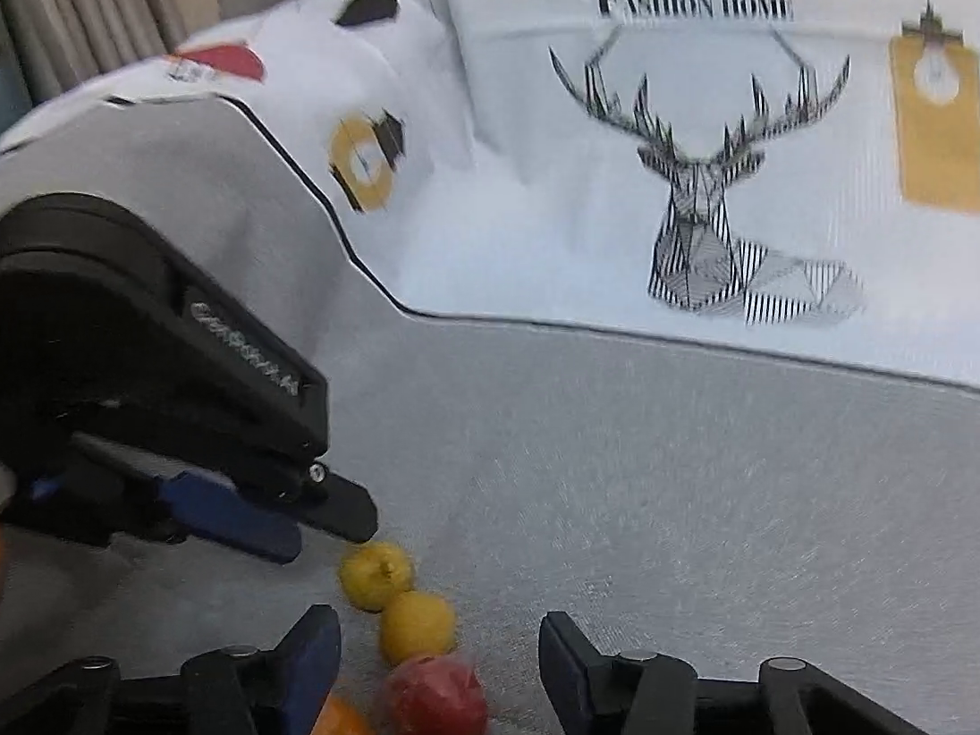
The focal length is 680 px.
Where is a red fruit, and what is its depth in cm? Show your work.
Position in the image: (434, 693)
Opposite edges: (393, 721), (484, 695)
Size in pixels = √((484 − 393)² + (721 − 695)²) = 95 px
Physical size ≈ 2.9 cm
Depth = focal length × physical size / size in pixels = 680 × 2.9 / 95 = 20.8 cm
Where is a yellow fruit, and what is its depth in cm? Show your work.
Position in the image: (374, 571)
Opposite edges: (346, 595), (406, 552)
Size in pixels = √((406 − 346)² + (595 − 552)²) = 74 px
Physical size ≈ 2.7 cm
Depth = focal length × physical size / size in pixels = 680 × 2.7 / 74 = 24.8 cm
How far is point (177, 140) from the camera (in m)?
0.274
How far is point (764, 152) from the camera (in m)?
0.334
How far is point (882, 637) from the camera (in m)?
0.191
